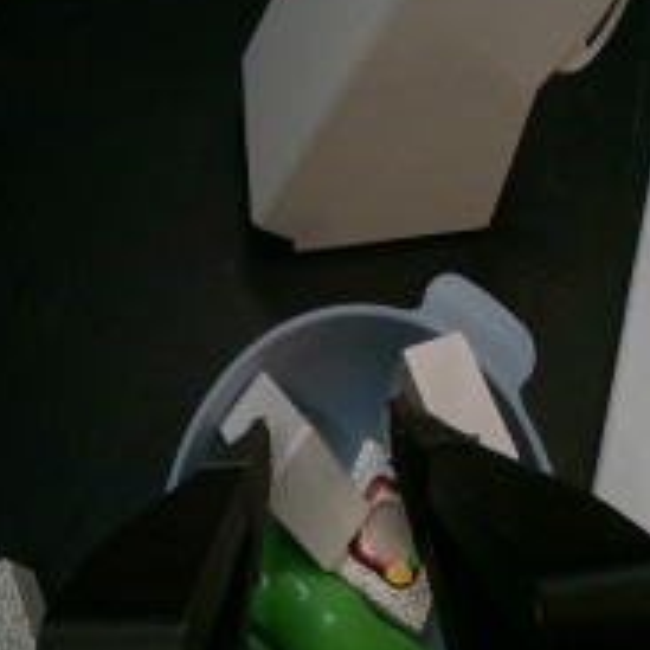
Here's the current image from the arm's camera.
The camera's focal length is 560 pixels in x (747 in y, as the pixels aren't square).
Prompt: distance camera the green toy at 349,637
(in inches)
Response: It's 6.4 inches away.

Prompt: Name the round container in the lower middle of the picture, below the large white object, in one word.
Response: Bowl

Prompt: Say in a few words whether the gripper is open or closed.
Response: The gripper is open.

Prompt: Is the separation between the grey-blue bowl at 303,367 and the camera under 10 inches? True or false?
Response: true

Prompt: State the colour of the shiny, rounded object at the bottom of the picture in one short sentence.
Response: The shiny, rounded object is green.

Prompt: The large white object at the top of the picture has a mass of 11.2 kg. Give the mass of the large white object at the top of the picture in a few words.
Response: 11.2 kg

